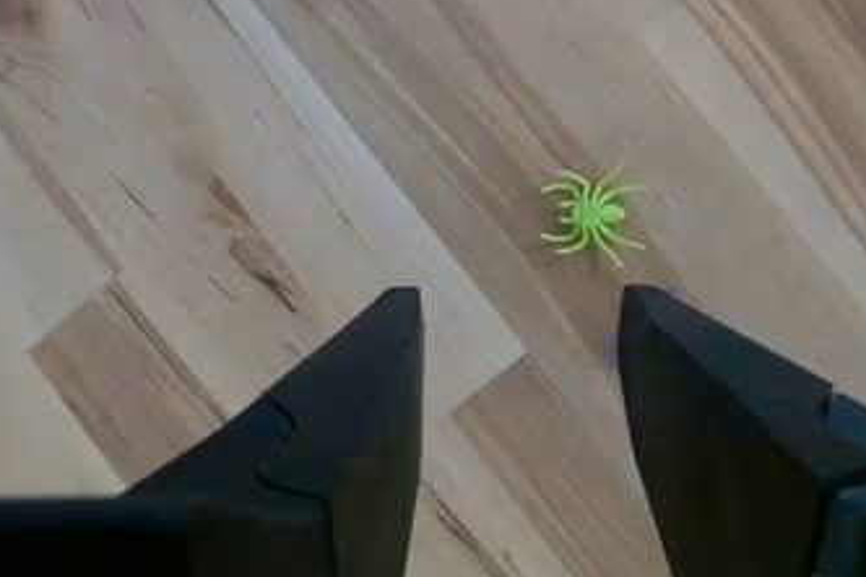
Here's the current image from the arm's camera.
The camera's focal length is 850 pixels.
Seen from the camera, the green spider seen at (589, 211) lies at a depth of 265 millimetres.
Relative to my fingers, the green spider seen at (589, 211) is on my right.
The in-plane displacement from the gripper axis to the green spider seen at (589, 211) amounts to 32 millimetres to the right and 47 millimetres down.
